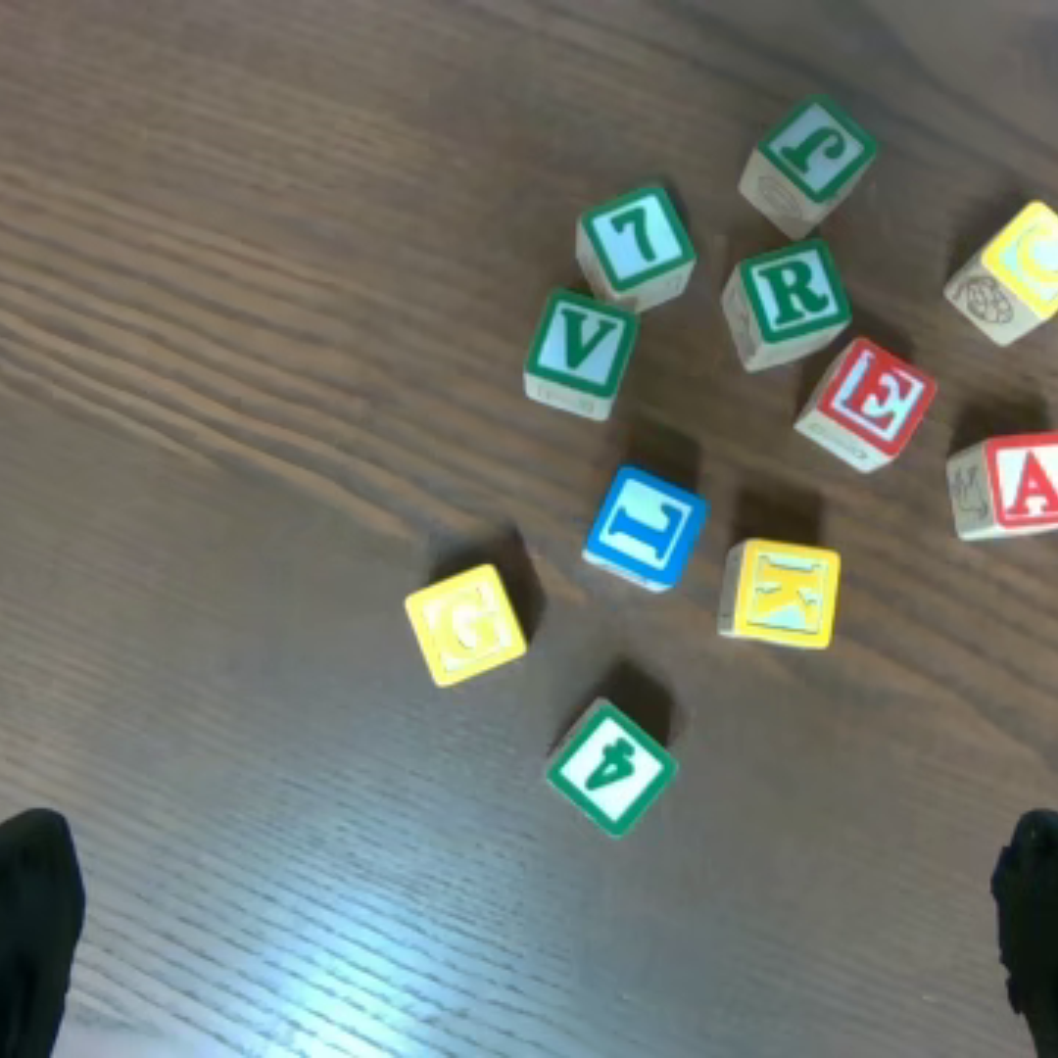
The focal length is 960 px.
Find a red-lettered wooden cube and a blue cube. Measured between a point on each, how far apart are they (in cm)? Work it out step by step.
Red-lettered wooden cube: at (865, 409), depth: about 30.0 cm
Blue cube: at (650, 518), depth: about 29.7 cm
Offset in the image plane: about 7.6 cm
Depth offset = 30.0 - 29.7 = 0.3 cm
Straight-line distance = sqrt(offset in the image plane^2 + depth offset^2) = sqrt(7.6^2 + 0.3^2) = 7.6 cm
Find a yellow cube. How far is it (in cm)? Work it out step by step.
Position in the image: (468, 630)
Opposite edges: (447, 579), (484, 671)
Size in the image = sqrt((484 - 447)^2 + (671 - 579)^2) = 99 px
Real size: about 3.1 cm
Distance = focal length * real size / size in the image = 960 * 3.1 / 99 = 30.1 cm
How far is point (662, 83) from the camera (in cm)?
34.7
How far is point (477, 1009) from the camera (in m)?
0.31
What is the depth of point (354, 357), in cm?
33.6
